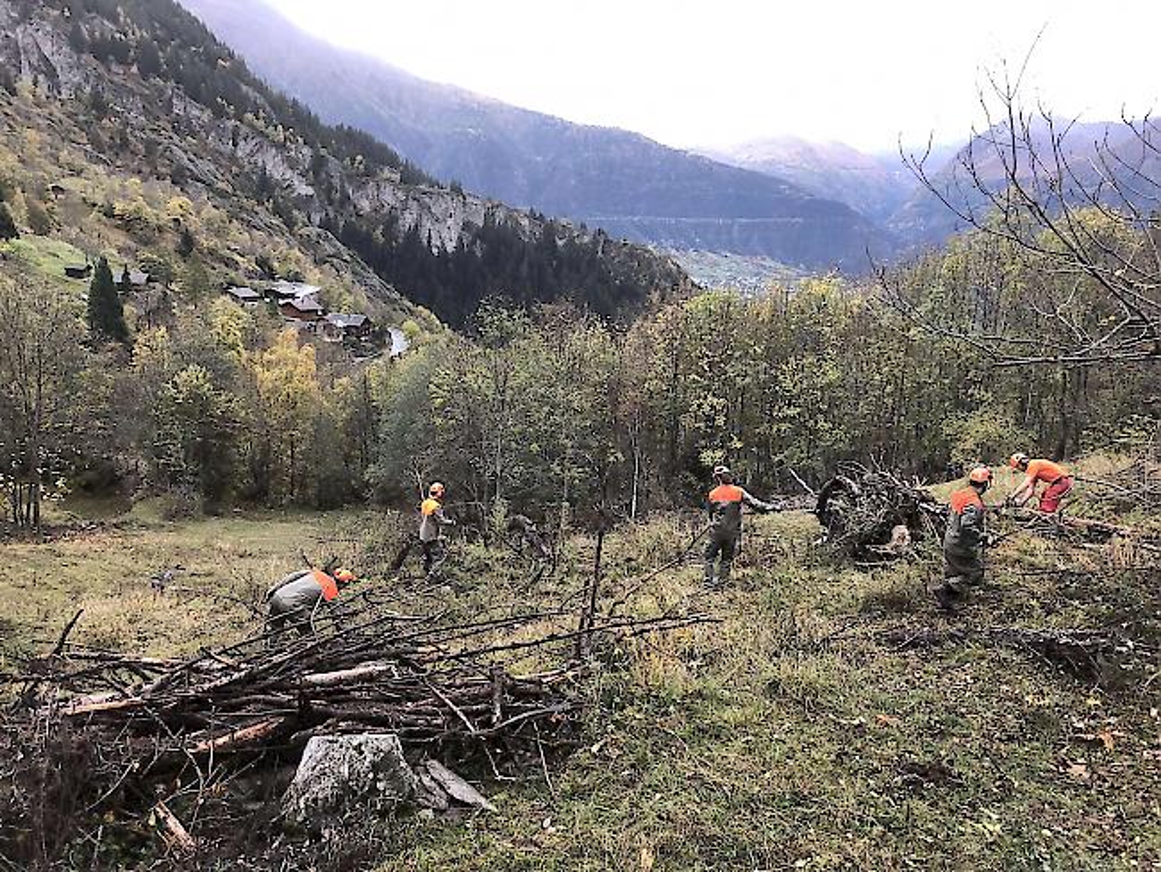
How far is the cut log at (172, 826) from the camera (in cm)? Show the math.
Edges: (154, 805), (192, 851)
True size ~ 39.4 cm
Apparent size = sqrt((192 - 154)**2 + (851 - 805)**2) = 60 px
Focal length ~ 780 px
Depth = focal length * true size / apparent size = 780 * 39.4 / 60 = 512.2 cm
